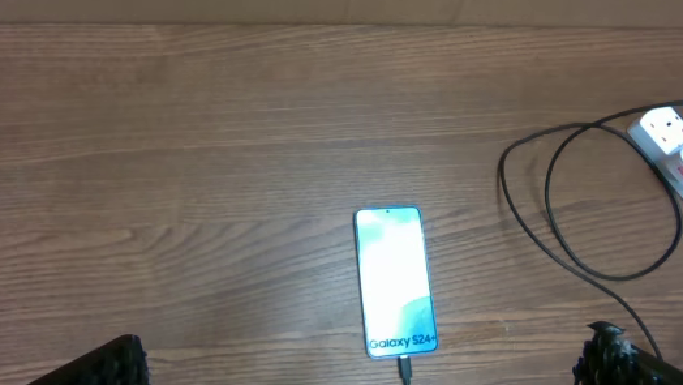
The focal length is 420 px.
the surface at (677, 257) distance from viewpoint (centimetres): 50.8
depth of the surface at (456, 145) (centimetres): 51.9
the surface at (316, 13) distance to camera (centimetres): 53.6
the surface at (533, 101) distance from lens (centimetres): 55.4
